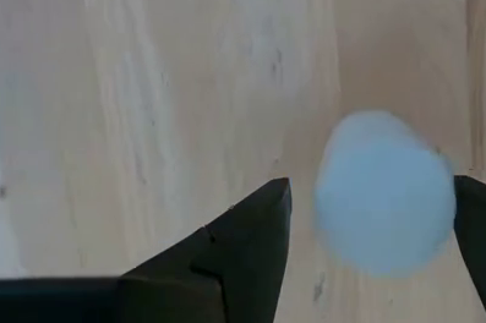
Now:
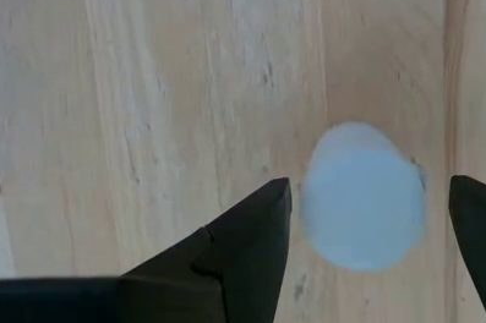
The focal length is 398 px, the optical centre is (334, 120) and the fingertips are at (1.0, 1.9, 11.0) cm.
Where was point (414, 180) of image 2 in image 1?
[439, 173]
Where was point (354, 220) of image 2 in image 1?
[376, 218]
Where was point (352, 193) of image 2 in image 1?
[373, 187]
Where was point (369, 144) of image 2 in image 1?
[386, 135]
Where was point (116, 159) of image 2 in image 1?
[121, 158]
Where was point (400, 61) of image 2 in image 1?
[419, 44]
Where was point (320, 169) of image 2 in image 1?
[334, 163]
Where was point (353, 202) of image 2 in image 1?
[374, 197]
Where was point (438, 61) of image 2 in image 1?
[461, 41]
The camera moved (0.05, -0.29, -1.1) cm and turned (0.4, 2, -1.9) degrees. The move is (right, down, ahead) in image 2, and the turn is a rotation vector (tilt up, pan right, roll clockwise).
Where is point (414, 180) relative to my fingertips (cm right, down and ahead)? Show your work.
In image 1: (439, 173)
Lens distortion: small
Without the rotation = (439, 173) rotated by (-0.4, -2, 1.9) degrees = (423, 179)
Shift in x = 423 - 414 = 9 px, too small to triangulate
Depth ≈ 10.0 cm
Right of the camera = (x - centre x) * depth / focal length = (414 - 334) * 10.0 / 398 = 2.0 cm
Down from the camera = (y - centre y) * depth / focal length = (180 - 120) * 10.0 / 398 = 1.5 cm
Offset = (right, down, depth) - fingertips = (2.0, 1.5, 10.0) - (1.0, 1.9, 11.0) = (1.0, -0.4, -1.0) cm
Is that point where the fingertips would close? yes
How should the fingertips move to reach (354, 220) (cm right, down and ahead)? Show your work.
In image 1: (376, 218)
Lens distortion: small
Without the rotation = (376, 218) rotated by (-0.4, -2, 1.9) degrees = (359, 222)
Shift in x = 359 - 354 = 5 px, too small to triangulate
Depth ≈ 9.8 cm
Right of the camera = (x - centre x) * depth / focal length = (354 - 334) * 9.8 / 398 = 0.5 cm
Down from the camera = (y - centre y) * depth / focal length = (220 - 120) * 9.8 / 398 = 2.5 cm
Offset = (right, down, depth) - fingertips = (0.5, 2.5, 9.8) - (1.0, 1.9, 11.0) = (-0.5, 0.6, -1.2) cm
Is that point where the fingertips would close? yes
